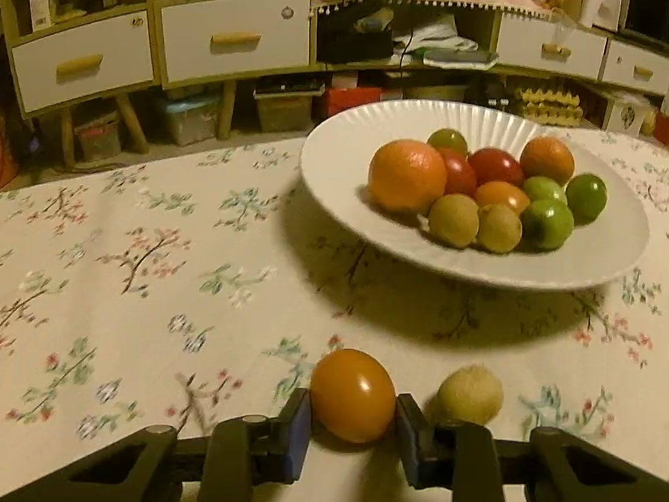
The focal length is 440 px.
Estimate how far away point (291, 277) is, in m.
0.215
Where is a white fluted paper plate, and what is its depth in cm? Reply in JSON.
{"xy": [602, 250], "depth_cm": 20.5}
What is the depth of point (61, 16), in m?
0.716
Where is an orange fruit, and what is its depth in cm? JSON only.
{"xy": [406, 172], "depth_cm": 20.7}
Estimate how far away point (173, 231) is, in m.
0.238
